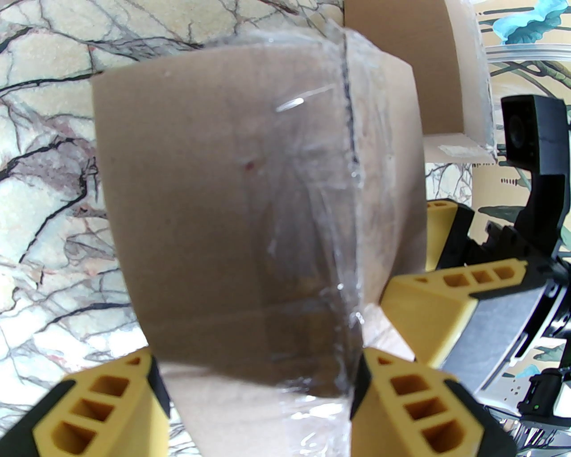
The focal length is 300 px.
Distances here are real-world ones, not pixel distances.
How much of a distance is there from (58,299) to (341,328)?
23.2cm

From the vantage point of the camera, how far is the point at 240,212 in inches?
2.96

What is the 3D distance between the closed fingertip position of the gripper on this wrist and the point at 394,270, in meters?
0.068

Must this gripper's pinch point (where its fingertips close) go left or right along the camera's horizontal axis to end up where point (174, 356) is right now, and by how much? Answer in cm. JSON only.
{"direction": "left", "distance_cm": 2.1}

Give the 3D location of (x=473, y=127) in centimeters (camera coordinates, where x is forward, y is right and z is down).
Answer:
(20.7, 19.7, -8.4)

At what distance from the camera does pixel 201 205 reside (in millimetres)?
74

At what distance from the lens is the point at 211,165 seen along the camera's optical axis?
0.236 ft

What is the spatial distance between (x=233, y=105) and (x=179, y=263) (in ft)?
0.140

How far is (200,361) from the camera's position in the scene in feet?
0.270

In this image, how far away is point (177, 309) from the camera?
0.078m

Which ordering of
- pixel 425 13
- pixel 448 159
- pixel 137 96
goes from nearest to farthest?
1. pixel 137 96
2. pixel 425 13
3. pixel 448 159

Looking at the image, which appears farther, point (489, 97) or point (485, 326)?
point (489, 97)

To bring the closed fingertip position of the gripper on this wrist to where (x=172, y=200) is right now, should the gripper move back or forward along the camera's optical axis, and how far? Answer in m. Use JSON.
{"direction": "back", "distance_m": 0.020}

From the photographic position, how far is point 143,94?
0.065 m

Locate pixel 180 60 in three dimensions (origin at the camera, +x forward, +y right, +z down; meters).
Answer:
(0.065, -0.020, -0.040)

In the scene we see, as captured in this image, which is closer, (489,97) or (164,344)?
(164,344)

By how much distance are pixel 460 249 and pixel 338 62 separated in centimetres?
16.6

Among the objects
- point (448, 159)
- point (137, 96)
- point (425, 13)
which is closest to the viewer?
point (137, 96)

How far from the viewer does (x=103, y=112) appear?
64 millimetres

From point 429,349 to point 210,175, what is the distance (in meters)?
0.097

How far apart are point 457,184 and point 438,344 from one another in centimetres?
61.6

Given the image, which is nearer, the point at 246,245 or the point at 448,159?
the point at 246,245

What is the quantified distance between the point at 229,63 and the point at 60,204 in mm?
203

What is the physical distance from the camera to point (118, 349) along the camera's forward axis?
234mm

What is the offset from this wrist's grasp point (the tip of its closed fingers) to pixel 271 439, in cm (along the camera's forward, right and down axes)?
(0.3, 1.0, 4.4)

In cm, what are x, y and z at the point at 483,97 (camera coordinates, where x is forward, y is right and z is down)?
(21.3, 22.9, -12.5)

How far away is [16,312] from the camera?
0.589 ft
